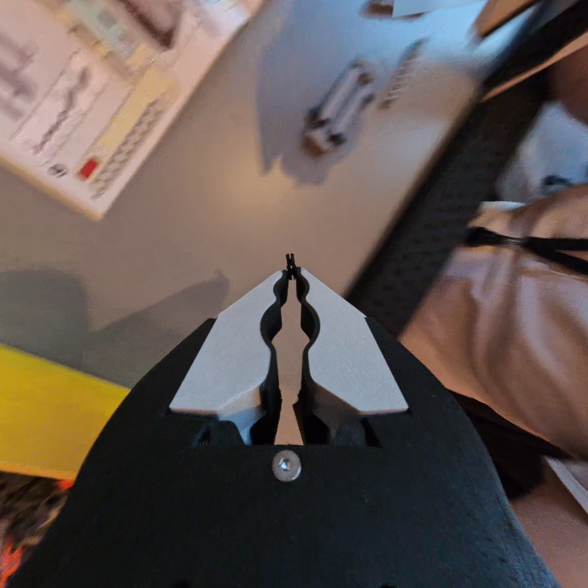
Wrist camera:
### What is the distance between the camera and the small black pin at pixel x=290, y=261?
Roughly 147mm.

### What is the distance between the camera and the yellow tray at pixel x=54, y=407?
Roughly 143mm.

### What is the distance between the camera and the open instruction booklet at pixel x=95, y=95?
Roughly 157mm.

